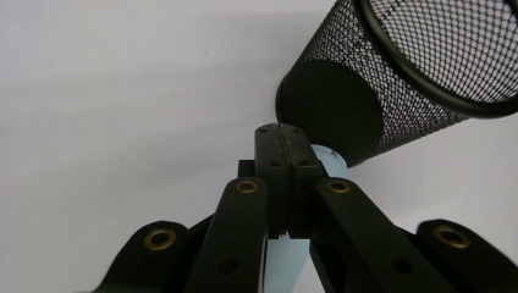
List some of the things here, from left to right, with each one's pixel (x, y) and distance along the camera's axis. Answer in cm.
light blue plastic object: [334, 164]; 15.1 cm
black mesh pen holder: [375, 77]; 9.9 cm

